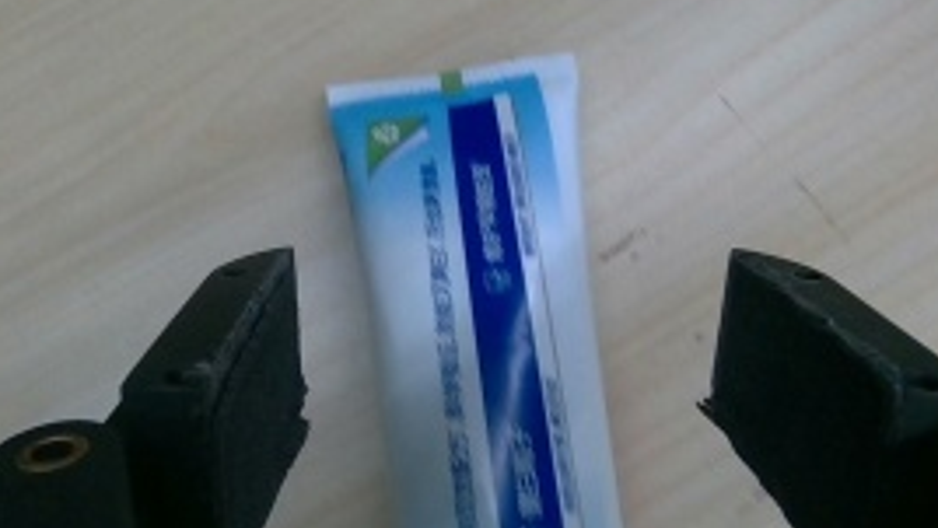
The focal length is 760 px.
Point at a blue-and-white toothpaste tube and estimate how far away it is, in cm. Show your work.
Location: (456, 141)
Edges: (381, 384), (597, 361)
Size in pixels = sqrt((597 - 381)^2 + (384 - 361)^2) = 217 px
Real size: about 4.1 cm
Depth = focal length * real size / size in pixels = 760 * 4.1 / 217 = 14.4 cm
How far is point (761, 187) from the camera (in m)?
0.17
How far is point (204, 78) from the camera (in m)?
0.19
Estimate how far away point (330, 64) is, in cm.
19.0
